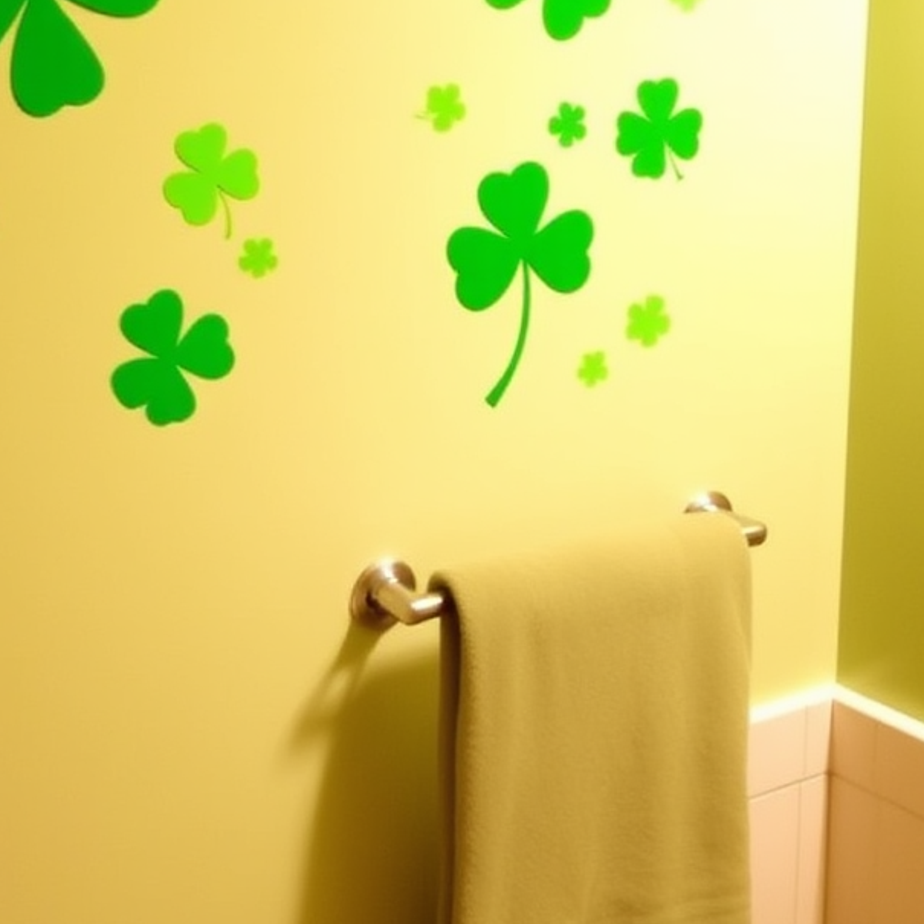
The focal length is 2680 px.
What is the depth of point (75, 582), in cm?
155.3
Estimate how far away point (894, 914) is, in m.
1.951
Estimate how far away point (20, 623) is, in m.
1.535
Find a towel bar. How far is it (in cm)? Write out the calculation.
Location: (413, 608)
Endpoints: (348, 608), (767, 526)
Span in pixels = √((767 - 348)² + (608 - 526)²) = 427 px
Actual span ≈ 26.4 cm
Depth = focal length · actual span / span in pixels = 2680 · 26.4 / 427 = 165.7 cm
